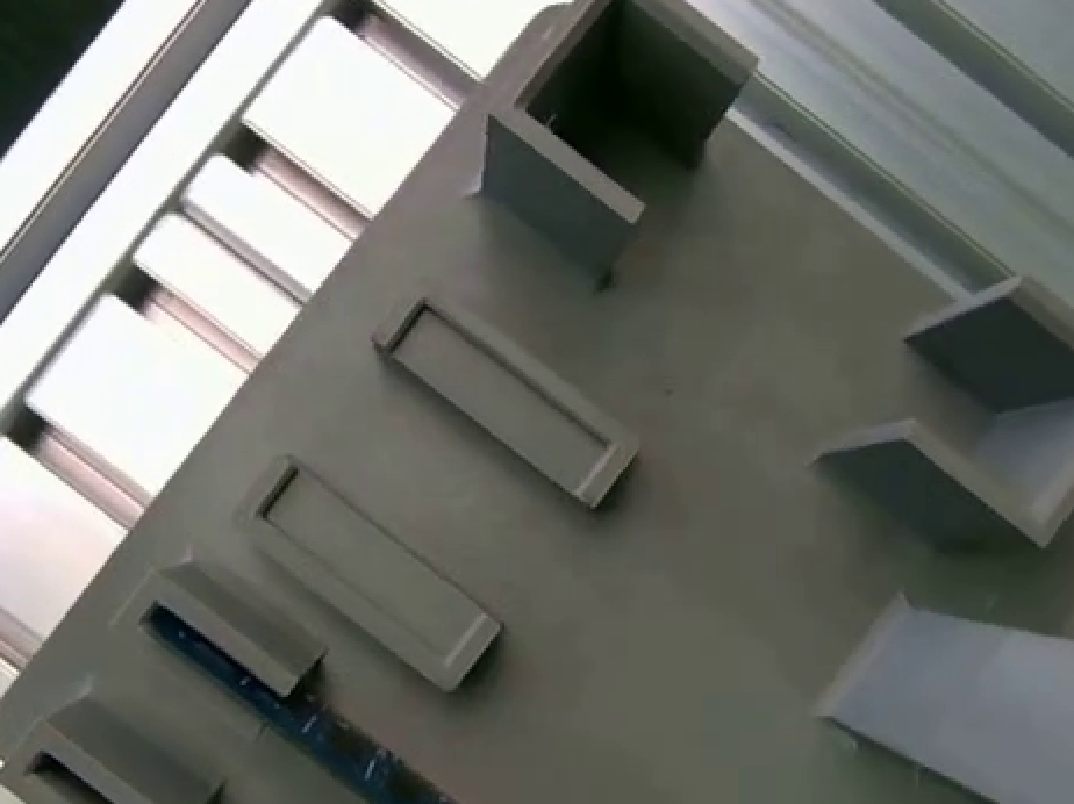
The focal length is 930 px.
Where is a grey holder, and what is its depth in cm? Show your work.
Pixel: (1054, 396)
Edge pixels: (913, 527), (1070, 310)
Span in the image = sqrt((1070 - 913)**2 + (527 - 310)**2) = 268 px
Actual span ~ 5.1 cm
Depth = focal length * actual span / span in the image = 930 * 5.1 / 268 = 17.7 cm
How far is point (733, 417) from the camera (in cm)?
19.9
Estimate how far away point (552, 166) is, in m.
0.161
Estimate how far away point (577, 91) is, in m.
0.181
